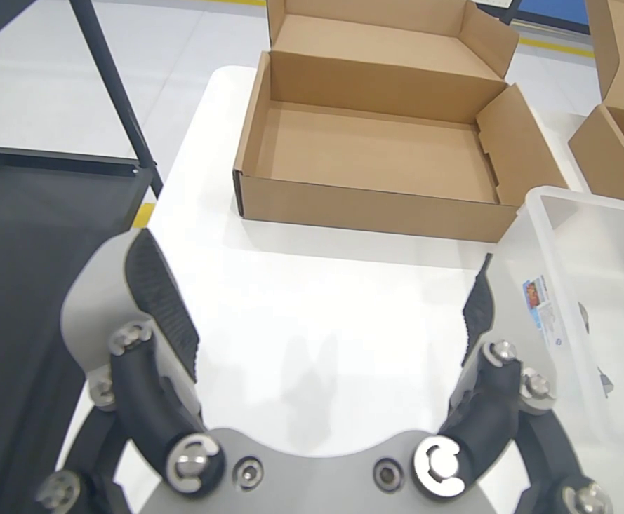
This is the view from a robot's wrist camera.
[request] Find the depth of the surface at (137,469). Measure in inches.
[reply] Approximately 9 in.
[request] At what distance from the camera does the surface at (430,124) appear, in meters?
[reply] Approximately 0.46 m.
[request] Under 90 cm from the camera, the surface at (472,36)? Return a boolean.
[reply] True
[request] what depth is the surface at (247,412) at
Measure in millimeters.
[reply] Approximately 249 mm.
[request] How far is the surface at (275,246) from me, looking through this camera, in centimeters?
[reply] Approximately 32 cm.
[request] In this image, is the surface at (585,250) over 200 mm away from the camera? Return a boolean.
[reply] True
